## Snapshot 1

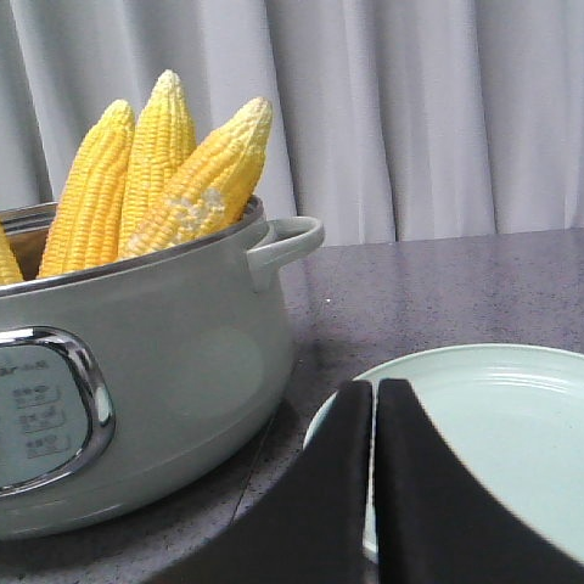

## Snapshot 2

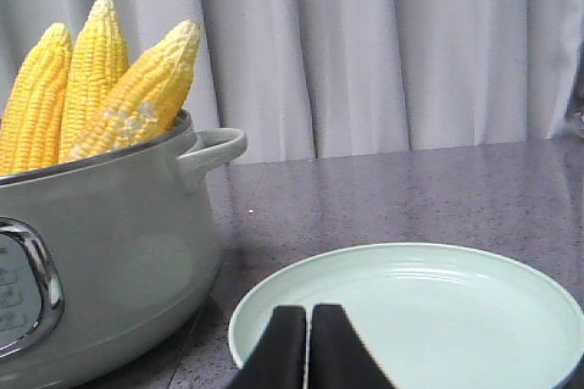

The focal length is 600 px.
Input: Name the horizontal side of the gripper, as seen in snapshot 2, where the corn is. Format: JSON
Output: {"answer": "left"}
